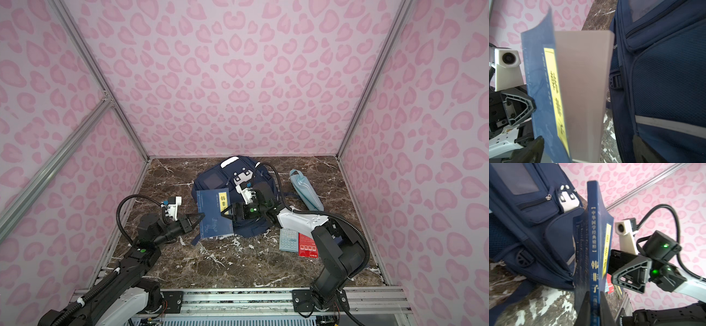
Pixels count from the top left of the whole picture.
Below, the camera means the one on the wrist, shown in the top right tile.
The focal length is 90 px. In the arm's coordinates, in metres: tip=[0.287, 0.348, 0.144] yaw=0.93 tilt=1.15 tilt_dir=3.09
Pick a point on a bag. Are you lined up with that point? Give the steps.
Bag: pixel (669, 77)
Where the gripper would land, going straight down: (633, 129)
Gap right in the picture ~ 0.069 m
Gap up in the picture ~ 0.056 m
Picture right, in the arm's axes = (cos(yaw), sin(yaw)) = (cos(0.93), sin(0.93)) = (0.598, 0.802)
Picture up, in the arm's axes = (-sin(yaw), cos(yaw)) = (-0.802, 0.598)
Move = gap right * picture right + gap up * picture up = 0.069 * (0.598, 0.802) + 0.056 * (-0.802, 0.598) = (-0.004, 0.089) m
New position = tip + move = (0.287, 0.348) + (-0.004, 0.089) = (0.283, 0.437) m
Length of the move = sqrt((-0.004)**2 + 0.089**2) = 0.089 m
Lined up (within 0.02 m)? 0.089 >= 0.02, so no
